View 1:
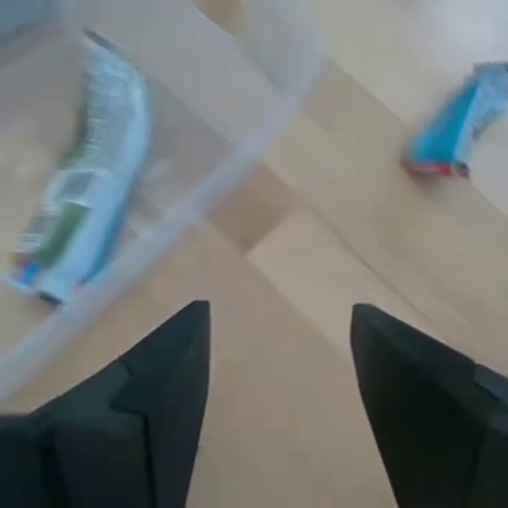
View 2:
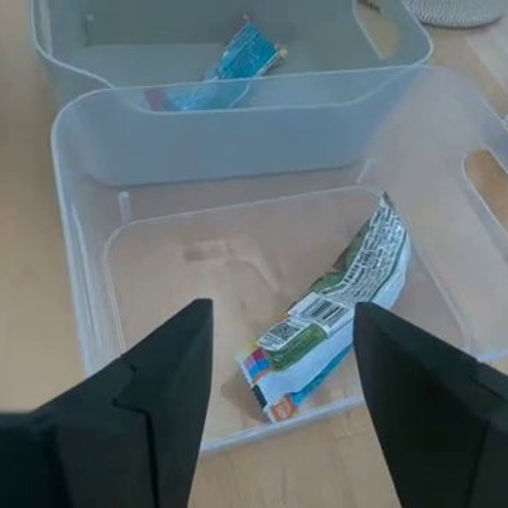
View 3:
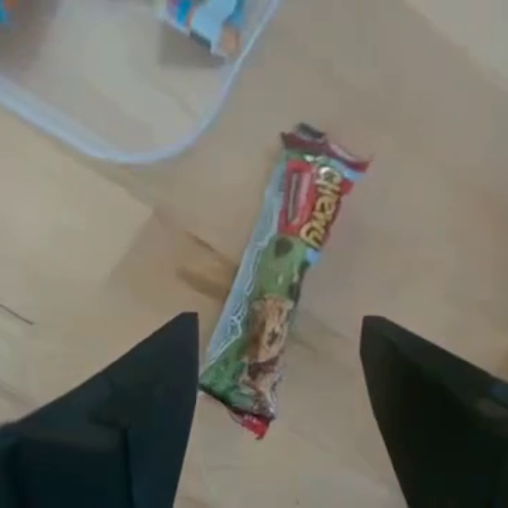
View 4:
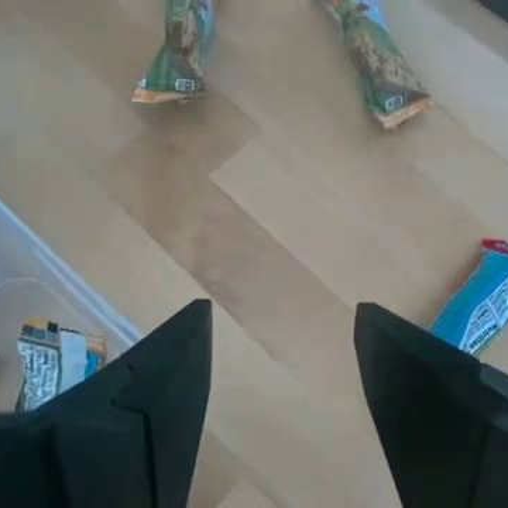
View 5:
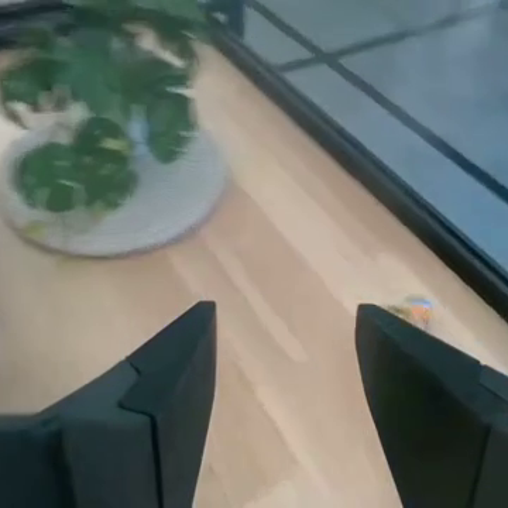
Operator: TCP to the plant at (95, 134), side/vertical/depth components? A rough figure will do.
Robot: left: 5 inches, then up: 1 inch, then forward: 9 inches
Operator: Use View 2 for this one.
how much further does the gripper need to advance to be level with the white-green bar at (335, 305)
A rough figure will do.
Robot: 3 inches
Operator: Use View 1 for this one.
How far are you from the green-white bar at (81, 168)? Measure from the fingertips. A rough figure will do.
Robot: 5 inches
